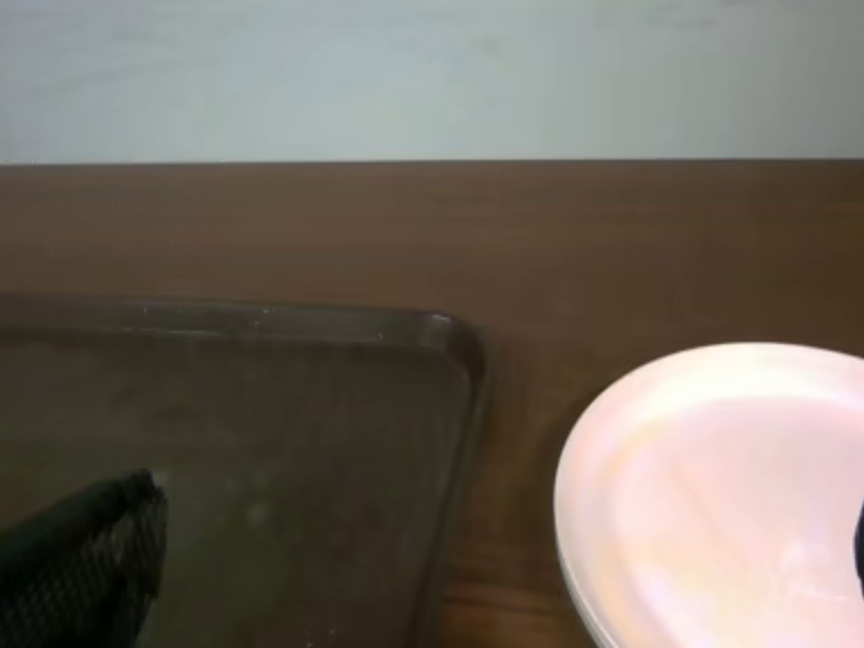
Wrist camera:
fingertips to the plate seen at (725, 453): 0.247 m
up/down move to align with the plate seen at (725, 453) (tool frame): 0.144 m down
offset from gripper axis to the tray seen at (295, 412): 0.106 m left; 0.157 m down
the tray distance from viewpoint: 0.361 m
